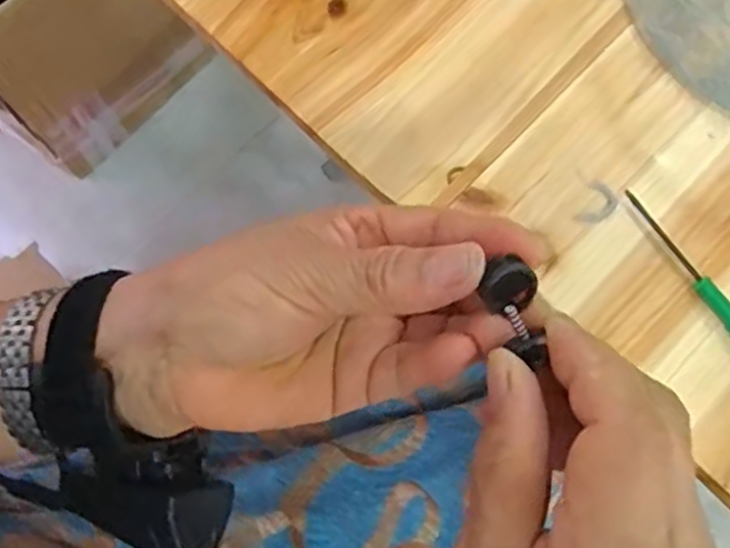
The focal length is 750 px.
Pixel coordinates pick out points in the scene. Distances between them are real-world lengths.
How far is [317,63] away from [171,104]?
36.90 inches

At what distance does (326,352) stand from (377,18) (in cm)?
17.8

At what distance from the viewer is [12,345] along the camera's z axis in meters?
0.26

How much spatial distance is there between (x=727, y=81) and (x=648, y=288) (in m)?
0.11

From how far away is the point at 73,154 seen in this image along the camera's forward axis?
1.08 m

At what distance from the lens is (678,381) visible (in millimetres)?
318

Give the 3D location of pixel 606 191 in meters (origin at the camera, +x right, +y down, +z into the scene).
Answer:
(0.110, -0.037, 0.340)

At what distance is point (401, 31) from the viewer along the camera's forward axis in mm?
358

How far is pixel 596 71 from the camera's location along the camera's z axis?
35.7 centimetres

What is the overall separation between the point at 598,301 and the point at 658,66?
0.391ft

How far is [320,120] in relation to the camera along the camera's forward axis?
349mm

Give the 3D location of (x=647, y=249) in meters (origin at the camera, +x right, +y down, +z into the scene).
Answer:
(0.126, -0.010, 0.334)

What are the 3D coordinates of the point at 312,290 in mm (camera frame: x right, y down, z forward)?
(-16, 5, 232)

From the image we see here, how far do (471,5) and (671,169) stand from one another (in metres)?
0.12

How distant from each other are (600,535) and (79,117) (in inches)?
40.22

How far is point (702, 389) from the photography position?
31.8 cm

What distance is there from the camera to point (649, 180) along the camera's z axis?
0.34m

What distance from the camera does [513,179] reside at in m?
0.34
